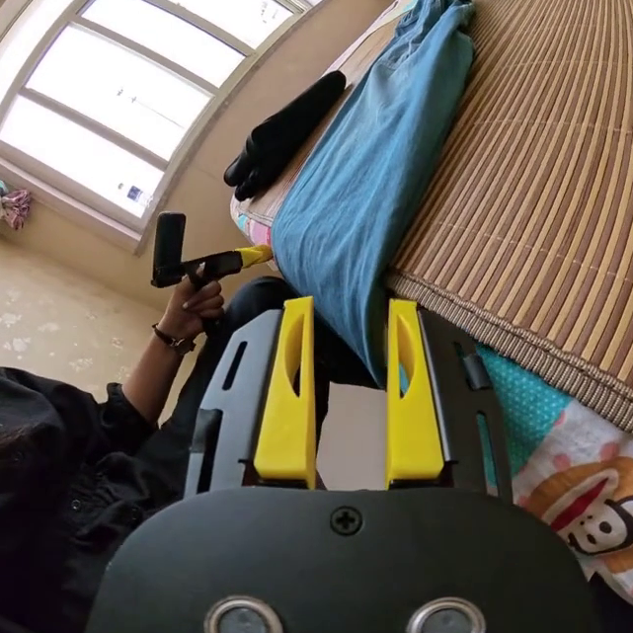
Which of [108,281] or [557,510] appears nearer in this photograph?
[557,510]

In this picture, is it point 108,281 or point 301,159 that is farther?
point 108,281

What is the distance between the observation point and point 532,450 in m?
0.08

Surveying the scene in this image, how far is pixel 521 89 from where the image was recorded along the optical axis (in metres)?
0.10

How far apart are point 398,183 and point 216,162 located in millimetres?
1292

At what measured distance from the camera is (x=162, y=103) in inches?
38.99

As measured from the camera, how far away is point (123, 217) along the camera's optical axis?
110.6 centimetres

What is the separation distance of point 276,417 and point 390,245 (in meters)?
0.12

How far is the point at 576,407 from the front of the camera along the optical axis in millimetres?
65

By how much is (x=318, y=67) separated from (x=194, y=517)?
1582mm

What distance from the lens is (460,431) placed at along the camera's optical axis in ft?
0.21

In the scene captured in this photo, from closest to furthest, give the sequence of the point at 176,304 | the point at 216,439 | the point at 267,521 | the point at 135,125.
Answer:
the point at 267,521 → the point at 216,439 → the point at 176,304 → the point at 135,125

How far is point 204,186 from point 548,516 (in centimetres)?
144.9

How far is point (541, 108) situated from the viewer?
9.3 cm

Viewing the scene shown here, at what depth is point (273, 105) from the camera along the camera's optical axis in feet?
3.51

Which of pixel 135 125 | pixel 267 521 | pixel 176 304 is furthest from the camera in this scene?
pixel 135 125

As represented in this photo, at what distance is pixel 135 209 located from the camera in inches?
45.05

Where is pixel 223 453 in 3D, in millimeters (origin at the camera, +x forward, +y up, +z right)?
(65, -36, -25)

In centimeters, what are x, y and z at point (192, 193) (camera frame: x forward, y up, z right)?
(117.1, 57.7, -60.6)

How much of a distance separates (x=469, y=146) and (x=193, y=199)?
52.57 inches

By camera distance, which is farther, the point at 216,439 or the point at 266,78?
the point at 266,78

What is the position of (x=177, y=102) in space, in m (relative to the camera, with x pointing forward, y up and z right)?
(1.014, 1.031, -0.718)

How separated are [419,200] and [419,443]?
0.14 metres
